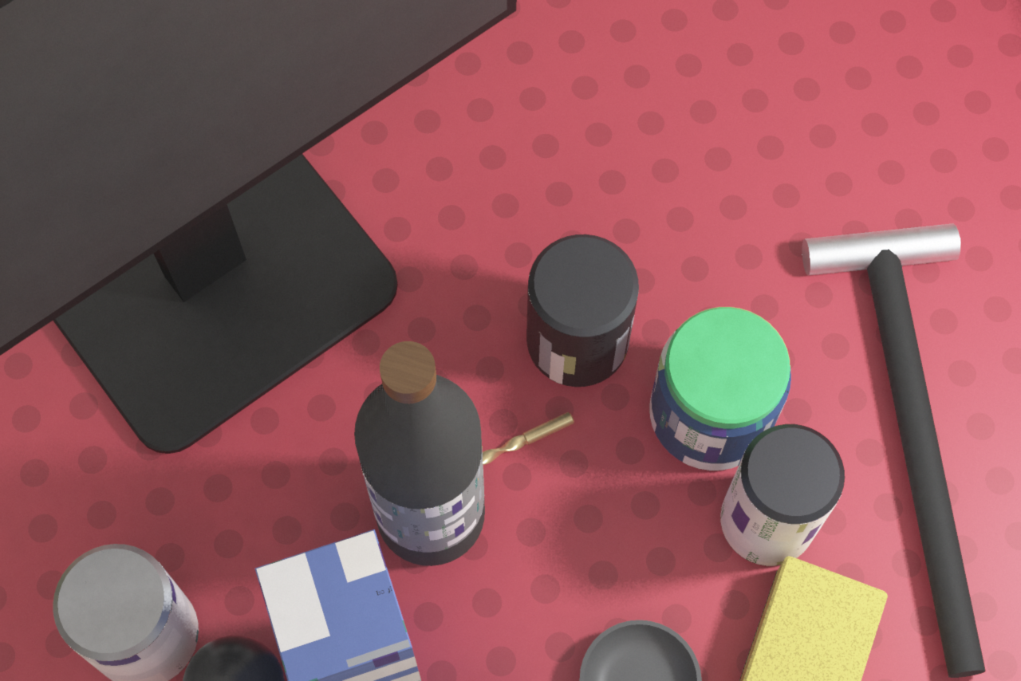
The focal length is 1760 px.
What's the depth to the can at (x=581, y=309)? Report lengths in inches.
=> 45.8
Does point (x=663, y=380) lie beyond 30 inches of the camera? Reply YES or NO.
=> YES
Which has the larger distance to the camera, point (x=9, y=291) or point (x=309, y=157)?
=> point (x=309, y=157)
